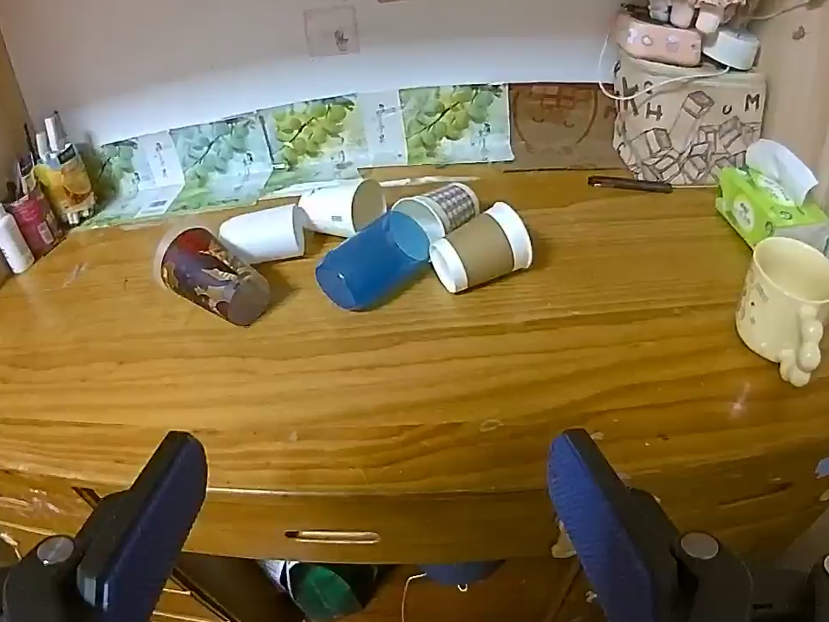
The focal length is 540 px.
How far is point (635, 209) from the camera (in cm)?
61.3
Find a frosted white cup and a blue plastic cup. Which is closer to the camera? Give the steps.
Frosted white cup: at (339, 208), depth ≈ 59.3 cm
Blue plastic cup: at (388, 251), depth ≈ 53.0 cm
Comparison: 53.0 < 59.3
Answer: blue plastic cup
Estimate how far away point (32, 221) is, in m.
0.72
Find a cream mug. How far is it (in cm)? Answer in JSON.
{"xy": [778, 330], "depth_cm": 36.7}
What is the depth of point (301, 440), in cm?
41.7
